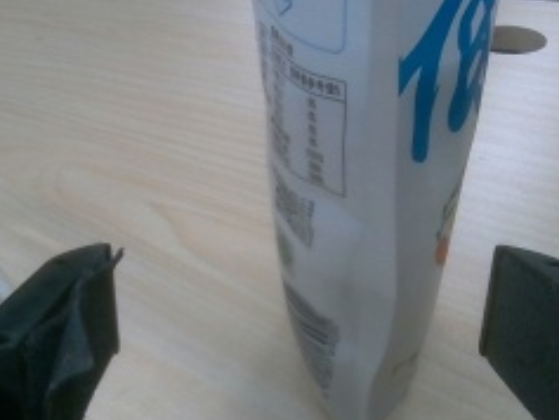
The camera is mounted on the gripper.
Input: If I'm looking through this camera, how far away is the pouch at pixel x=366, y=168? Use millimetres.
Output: 105
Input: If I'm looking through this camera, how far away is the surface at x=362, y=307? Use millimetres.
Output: 127
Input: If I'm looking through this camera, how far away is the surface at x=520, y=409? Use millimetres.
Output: 163
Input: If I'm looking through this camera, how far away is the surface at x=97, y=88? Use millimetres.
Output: 366
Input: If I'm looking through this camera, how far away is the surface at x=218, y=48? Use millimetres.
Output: 398
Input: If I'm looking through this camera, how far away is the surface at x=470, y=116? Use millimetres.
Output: 114
